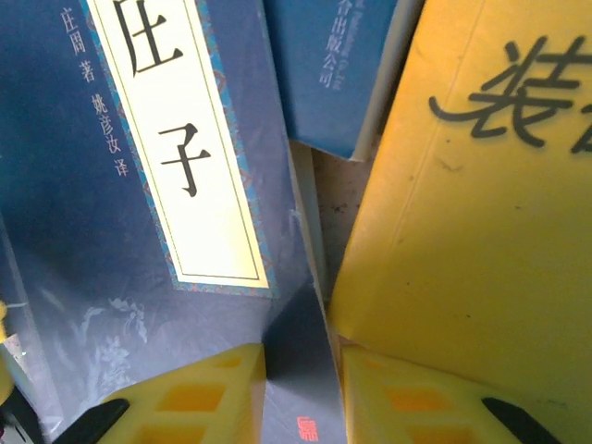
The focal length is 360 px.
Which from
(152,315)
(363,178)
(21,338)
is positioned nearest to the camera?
(363,178)

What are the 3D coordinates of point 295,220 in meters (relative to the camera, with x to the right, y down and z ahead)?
(0.000, -0.001, 0.073)

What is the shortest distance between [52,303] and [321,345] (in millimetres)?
109

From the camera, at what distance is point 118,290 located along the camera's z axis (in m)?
0.111

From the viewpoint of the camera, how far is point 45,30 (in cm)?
9.0

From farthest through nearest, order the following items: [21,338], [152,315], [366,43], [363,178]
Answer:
[21,338]
[152,315]
[363,178]
[366,43]

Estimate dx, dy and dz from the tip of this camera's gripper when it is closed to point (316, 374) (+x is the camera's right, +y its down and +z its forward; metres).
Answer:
(0.003, 0.000, -0.009)

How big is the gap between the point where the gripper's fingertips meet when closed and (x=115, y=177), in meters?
0.069

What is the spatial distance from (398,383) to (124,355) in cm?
9.3

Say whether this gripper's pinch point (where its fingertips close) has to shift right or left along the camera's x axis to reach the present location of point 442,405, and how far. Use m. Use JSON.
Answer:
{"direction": "right", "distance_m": 0.023}

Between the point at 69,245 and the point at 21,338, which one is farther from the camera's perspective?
the point at 21,338

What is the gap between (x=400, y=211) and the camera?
0.212 ft

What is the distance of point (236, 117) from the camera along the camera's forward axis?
7.1 centimetres

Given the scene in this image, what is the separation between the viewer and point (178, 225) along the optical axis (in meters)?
0.090

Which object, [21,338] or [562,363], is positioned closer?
[562,363]

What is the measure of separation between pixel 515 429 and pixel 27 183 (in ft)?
0.471

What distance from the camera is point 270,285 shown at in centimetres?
8.2

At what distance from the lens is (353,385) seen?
70 mm

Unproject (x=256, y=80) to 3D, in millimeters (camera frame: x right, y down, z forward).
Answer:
(-7, -27, 66)

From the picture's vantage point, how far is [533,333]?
6.0 centimetres

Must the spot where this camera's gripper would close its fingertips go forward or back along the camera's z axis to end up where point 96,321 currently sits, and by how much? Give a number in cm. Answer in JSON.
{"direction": "forward", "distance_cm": 2.9}

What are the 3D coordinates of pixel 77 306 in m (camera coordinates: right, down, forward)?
(-0.077, 0.028, 0.125)

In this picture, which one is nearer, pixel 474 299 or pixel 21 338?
pixel 474 299

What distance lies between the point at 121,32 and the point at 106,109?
1.9cm

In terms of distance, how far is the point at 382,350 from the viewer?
7.6 centimetres

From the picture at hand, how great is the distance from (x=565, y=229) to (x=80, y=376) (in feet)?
0.534
